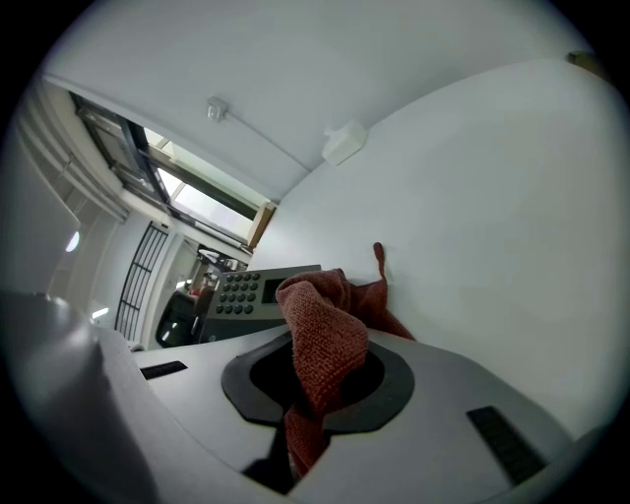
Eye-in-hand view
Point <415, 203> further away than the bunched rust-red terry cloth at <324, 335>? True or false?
True
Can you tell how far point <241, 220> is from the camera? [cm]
It's roughly 253.5 centimetres from the lens.
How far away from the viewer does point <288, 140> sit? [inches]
I'd estimate 19.7 inches.
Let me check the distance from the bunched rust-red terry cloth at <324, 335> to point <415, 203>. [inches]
My estimate is 6.0 inches.
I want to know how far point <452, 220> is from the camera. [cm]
10.2 centimetres, roughly.
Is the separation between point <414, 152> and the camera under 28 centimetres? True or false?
True
